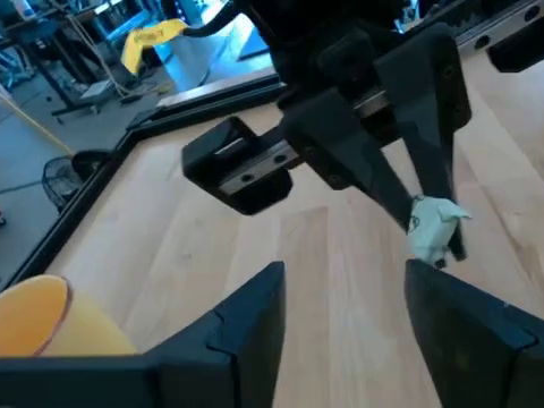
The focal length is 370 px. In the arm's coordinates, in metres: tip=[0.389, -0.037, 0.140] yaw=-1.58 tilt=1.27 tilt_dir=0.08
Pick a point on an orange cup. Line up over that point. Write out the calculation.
Orange cup: pixel (40, 321)
Where the gripper would land: below the picture
Offset right in the picture ≈ -0.212 m
Offset up in the picture ≈ 0.067 m
Picture right, in the arm's axes = (cos(yaw), sin(yaw)) = (cos(-1.58), sin(-1.58)) = (-0.009, -1.000)
Picture up, in the arm's axes = (-sin(yaw), cos(yaw)) = (1.000, -0.009)
Move = offset right * picture right + offset up * picture up = -0.212 * (-0.009, -1.000) + 0.067 * (1.000, -0.009) = (0.069, 0.211) m
Target = tip + move = (0.389, -0.037) + (0.069, 0.211) = (0.458, 0.174) m
Distance to move = sqrt(0.069^2 + 0.211^2) = 0.222 m
Lined up already (within 0.02 m)? 0.222 >= 0.02, so no
